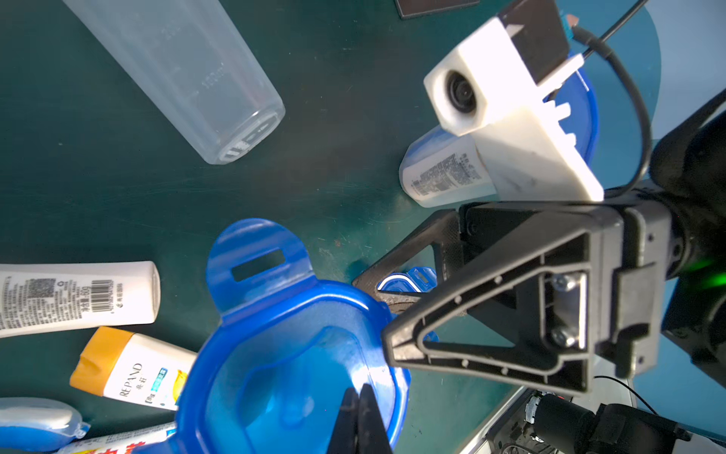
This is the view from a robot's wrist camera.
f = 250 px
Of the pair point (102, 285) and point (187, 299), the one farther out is point (187, 299).
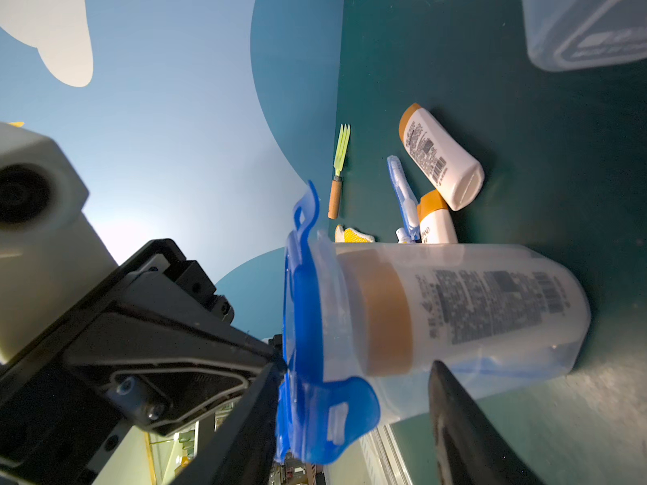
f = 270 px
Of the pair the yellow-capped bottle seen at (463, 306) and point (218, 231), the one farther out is point (218, 231).
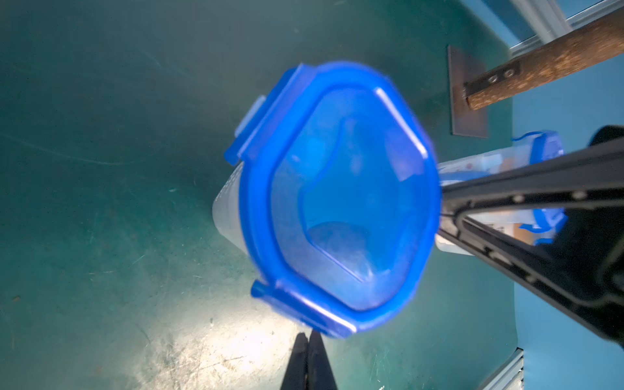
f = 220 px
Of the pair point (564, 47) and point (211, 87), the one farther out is point (564, 47).
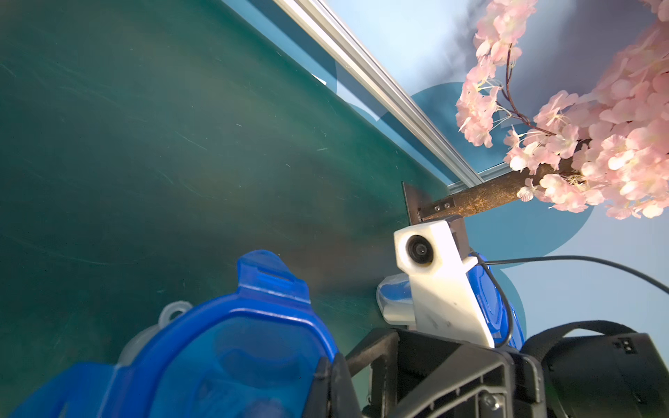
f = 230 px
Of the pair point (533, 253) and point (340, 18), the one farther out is point (533, 253).
